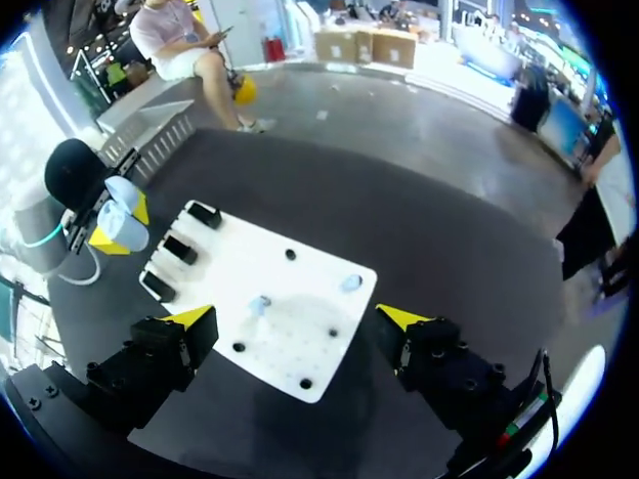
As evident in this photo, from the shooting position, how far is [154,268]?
0.252 m

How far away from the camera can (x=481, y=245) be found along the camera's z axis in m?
0.236

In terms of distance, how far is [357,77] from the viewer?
76.58 inches

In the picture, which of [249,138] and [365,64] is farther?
[365,64]

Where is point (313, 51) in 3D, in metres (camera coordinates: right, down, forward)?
(-0.020, -2.579, 2.149)

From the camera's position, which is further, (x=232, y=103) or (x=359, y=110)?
(x=359, y=110)

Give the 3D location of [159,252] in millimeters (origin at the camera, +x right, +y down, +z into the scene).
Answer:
(-240, 21, 262)

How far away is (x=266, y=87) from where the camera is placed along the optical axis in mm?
1963

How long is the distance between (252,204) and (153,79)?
1.821 metres

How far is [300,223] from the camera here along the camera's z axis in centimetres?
27.3

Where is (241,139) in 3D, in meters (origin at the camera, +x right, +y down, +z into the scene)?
(-0.150, -0.194, 0.370)

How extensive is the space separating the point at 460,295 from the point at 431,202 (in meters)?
0.133

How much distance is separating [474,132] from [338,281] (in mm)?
2063

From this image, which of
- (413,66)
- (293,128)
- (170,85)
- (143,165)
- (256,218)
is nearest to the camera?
(256,218)

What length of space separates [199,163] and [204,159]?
1.3cm

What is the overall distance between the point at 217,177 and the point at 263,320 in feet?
0.812

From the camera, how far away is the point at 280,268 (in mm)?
240

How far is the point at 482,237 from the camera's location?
0.240 m

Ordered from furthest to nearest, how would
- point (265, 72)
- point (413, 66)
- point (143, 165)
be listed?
point (265, 72) > point (413, 66) > point (143, 165)

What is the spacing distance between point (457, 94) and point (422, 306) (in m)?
2.691

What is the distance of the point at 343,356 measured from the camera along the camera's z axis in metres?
0.199

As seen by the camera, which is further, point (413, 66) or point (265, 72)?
point (265, 72)

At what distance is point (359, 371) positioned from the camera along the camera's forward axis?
19.0 cm
